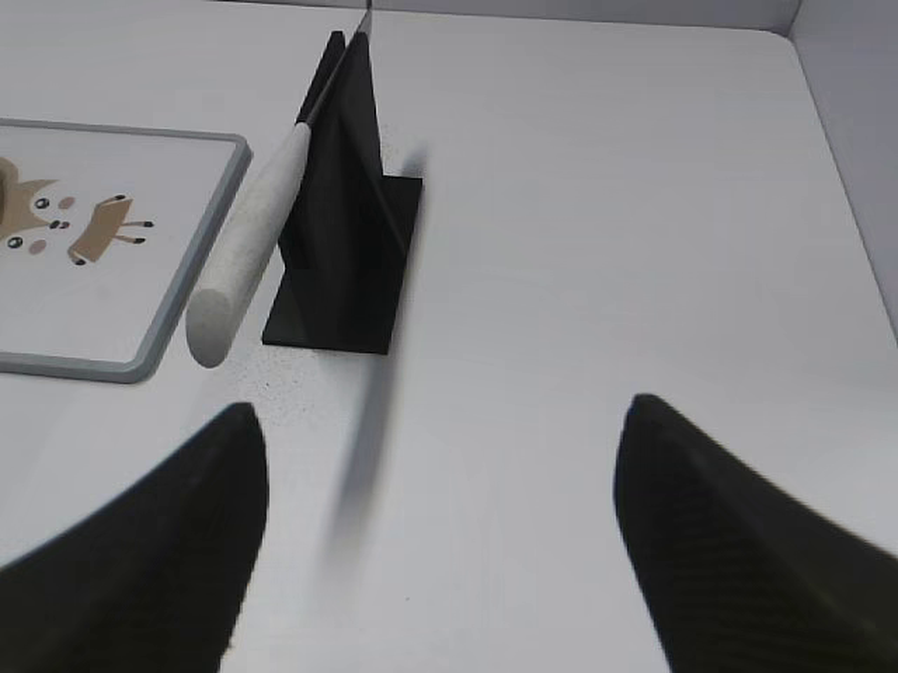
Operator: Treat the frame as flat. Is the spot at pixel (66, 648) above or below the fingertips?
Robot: below
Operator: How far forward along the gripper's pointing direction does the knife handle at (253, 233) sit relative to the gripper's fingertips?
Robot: 16.6 cm
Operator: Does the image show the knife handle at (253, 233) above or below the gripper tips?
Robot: above
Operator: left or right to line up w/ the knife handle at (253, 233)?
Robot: left
